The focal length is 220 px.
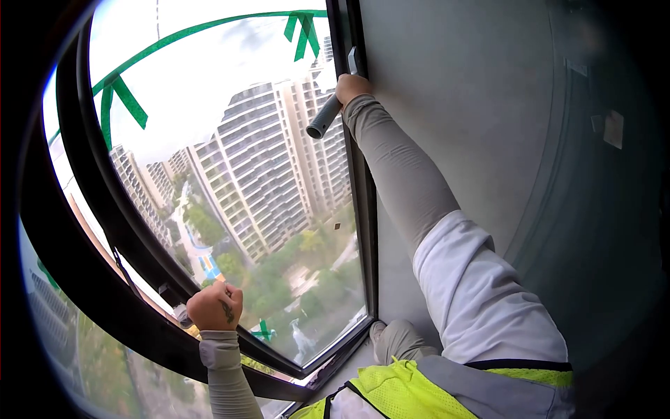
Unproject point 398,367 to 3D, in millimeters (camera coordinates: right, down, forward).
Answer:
(64, 191, 226)

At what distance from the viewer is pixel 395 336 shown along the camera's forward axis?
63.6cm

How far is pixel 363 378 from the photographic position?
0.226 meters

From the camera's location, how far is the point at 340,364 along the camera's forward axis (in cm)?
95.9

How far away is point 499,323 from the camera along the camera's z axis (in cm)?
12.5

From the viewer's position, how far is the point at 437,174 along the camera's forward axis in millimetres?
234

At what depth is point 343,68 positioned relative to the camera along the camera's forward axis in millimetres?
356

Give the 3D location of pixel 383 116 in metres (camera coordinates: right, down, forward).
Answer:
(0.046, -0.141, 0.266)

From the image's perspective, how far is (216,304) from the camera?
0.888 ft

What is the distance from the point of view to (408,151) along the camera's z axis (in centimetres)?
24.5

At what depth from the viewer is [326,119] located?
11.75 inches
